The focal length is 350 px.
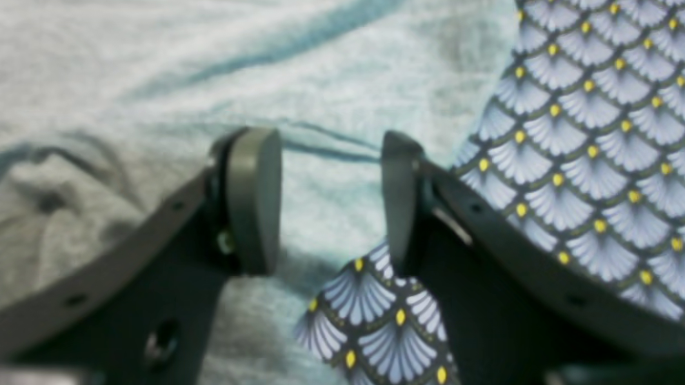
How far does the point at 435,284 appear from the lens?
0.091 meters

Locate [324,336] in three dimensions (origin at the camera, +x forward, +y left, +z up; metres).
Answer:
(0.156, 0.008, -0.063)

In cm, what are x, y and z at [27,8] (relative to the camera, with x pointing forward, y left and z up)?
(18.2, 17.3, 10.1)

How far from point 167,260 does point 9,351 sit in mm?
28

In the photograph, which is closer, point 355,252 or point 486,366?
point 486,366

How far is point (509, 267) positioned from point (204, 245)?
0.214ft

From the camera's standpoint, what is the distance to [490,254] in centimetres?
6.7

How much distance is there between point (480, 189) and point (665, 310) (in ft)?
0.339

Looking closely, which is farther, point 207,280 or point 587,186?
point 587,186

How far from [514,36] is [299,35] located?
0.391 ft

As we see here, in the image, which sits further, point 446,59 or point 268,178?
point 446,59

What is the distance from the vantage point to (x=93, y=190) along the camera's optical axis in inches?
5.73

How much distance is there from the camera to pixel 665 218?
18.8 centimetres

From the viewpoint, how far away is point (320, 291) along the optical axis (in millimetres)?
160

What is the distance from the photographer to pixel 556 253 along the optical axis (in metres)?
0.176

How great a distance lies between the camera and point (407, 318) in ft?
0.529

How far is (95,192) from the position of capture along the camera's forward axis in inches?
5.72
